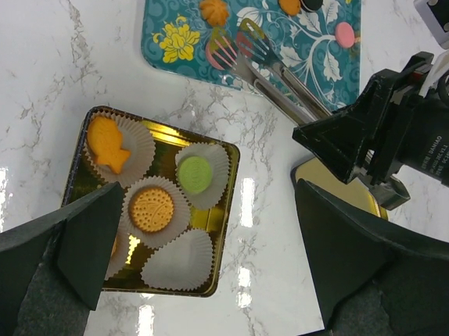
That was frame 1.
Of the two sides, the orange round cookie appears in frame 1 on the left.
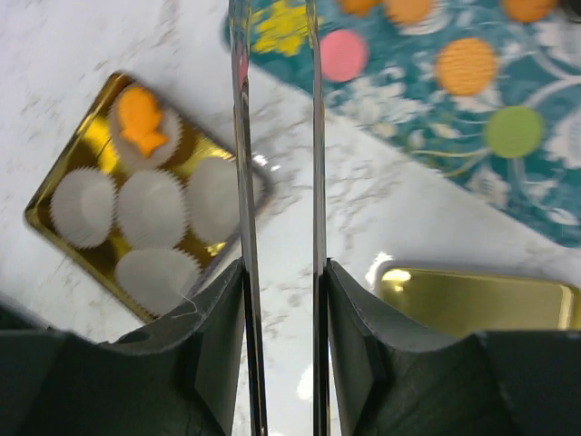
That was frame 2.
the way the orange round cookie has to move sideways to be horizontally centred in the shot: left.
